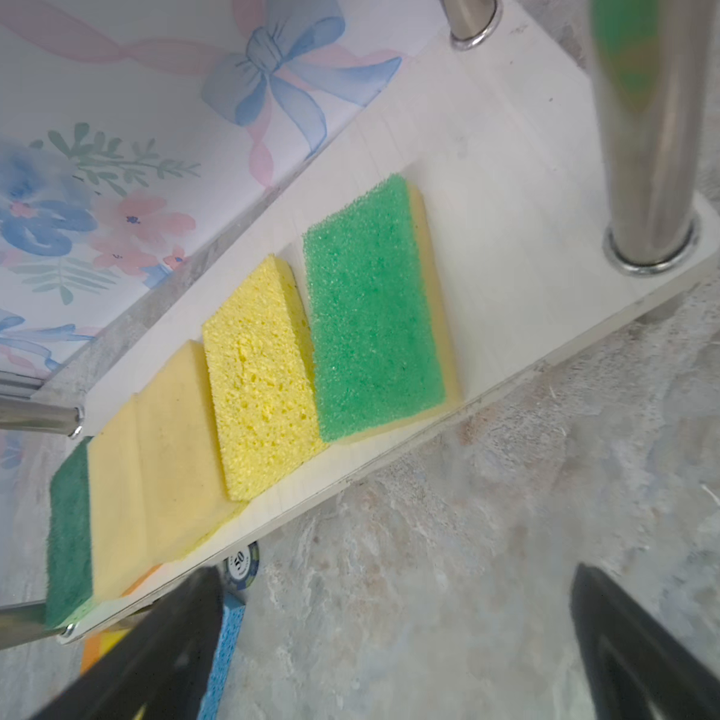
- end effector tip to the green sponge distance: 12.8 cm.
